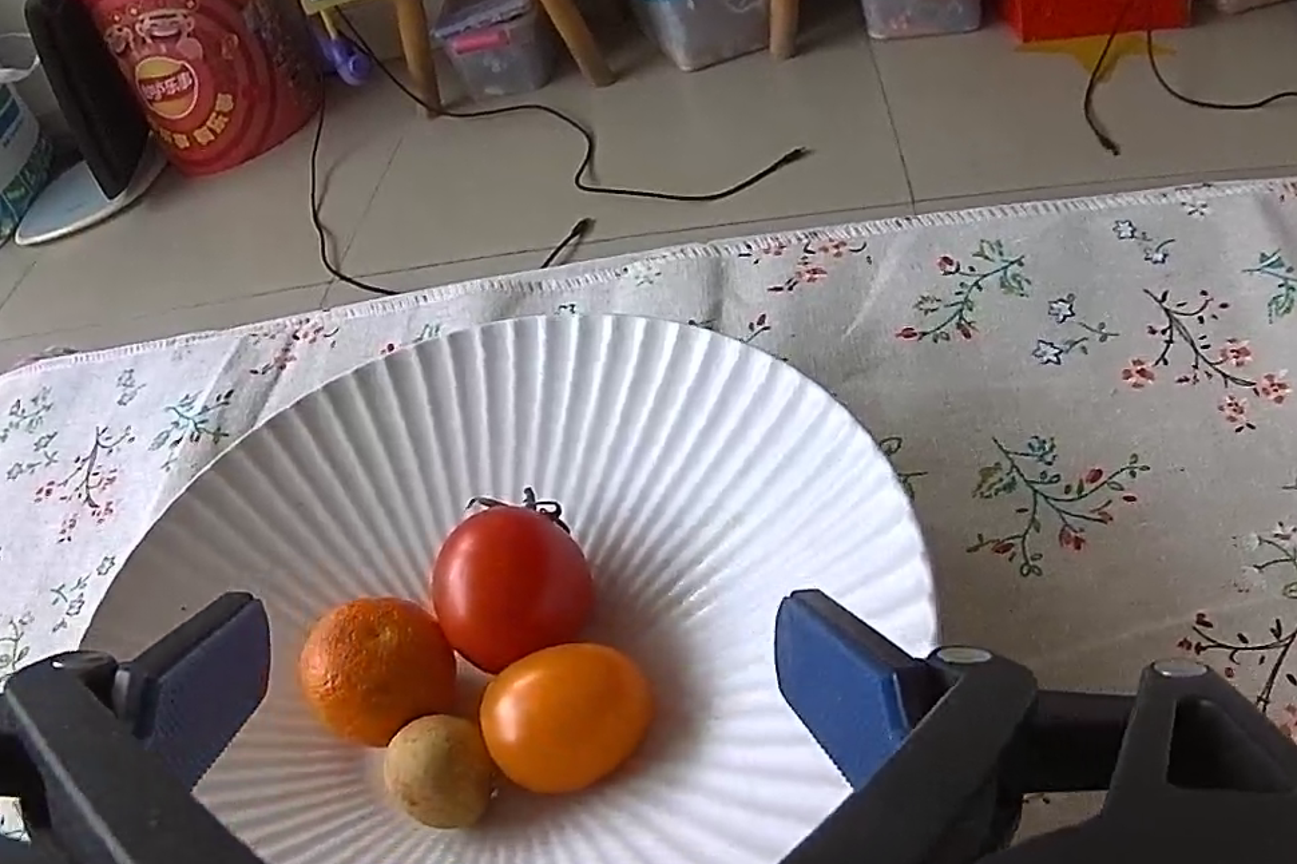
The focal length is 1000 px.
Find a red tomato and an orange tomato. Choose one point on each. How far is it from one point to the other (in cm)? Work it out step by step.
Red tomato: pixel (511, 574), depth ≈ 22.2 cm
Orange tomato: pixel (563, 713), depth ≈ 20.0 cm
Offset across the image ≈ 2.8 cm
Depth offset = 22.2 − 20.0 = 2.2 cm
Distance = √(offset across the image² + depth offset²) = √(2.8² + 2.2²) = 3.6 cm
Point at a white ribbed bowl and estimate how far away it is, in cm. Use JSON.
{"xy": [712, 483], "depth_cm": 23.9}
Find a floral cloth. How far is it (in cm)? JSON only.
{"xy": [1290, 435], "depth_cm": 21.6}
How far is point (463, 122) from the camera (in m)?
1.197
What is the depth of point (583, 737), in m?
0.199
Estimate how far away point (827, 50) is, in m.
1.082
